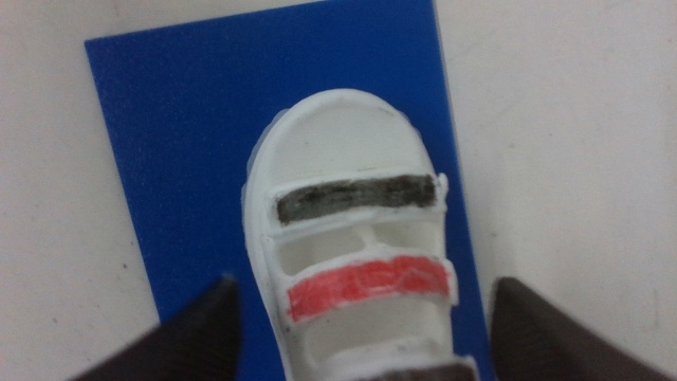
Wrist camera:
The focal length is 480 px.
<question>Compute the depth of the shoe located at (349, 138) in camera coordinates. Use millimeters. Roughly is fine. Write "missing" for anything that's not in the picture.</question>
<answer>121 mm.</answer>
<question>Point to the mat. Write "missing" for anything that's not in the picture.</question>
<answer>(169, 126)</answer>
